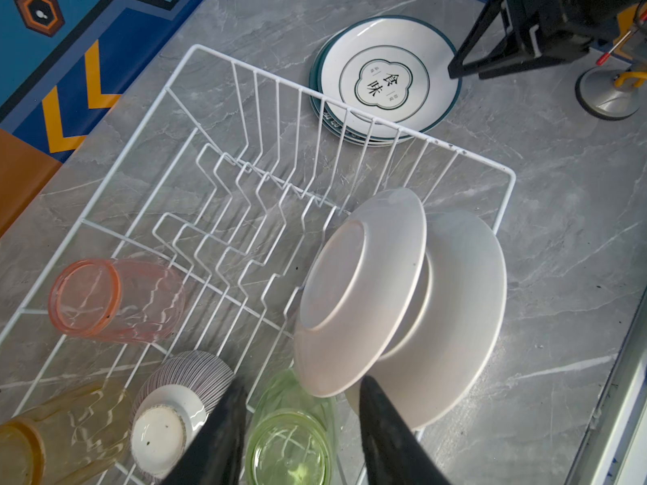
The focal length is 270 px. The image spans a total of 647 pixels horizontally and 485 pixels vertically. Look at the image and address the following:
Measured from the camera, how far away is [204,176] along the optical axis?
36.3 centimetres

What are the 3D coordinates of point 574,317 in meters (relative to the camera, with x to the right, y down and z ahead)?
(0.275, 0.077, 0.324)

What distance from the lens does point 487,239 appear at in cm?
19.2

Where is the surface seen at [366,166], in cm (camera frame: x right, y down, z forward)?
(5.4, -9.4, 36.4)

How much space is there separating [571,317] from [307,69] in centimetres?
44.2

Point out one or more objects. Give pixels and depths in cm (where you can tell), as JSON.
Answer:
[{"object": "yellow glass", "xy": [47, 437]}, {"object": "dish rack", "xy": [227, 235], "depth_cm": 34.4}, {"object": "pink glass", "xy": [113, 298]}, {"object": "upturned bowl", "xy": [176, 403], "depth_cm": 23.3}, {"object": "green glass", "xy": [289, 441]}]

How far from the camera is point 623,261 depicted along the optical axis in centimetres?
33.7

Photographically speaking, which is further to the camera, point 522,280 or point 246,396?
point 522,280

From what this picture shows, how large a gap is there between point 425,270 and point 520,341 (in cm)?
19.7

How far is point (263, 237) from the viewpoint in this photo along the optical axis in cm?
34.3

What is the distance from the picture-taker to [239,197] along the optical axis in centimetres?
35.6

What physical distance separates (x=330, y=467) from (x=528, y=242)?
1.038 feet

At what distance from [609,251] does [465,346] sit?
30.4 cm

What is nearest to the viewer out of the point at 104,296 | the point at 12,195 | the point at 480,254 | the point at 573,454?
the point at 480,254

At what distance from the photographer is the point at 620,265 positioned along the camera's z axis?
0.336 meters

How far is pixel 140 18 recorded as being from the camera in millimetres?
388

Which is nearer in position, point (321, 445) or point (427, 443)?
point (321, 445)

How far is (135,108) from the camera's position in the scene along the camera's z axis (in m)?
0.389
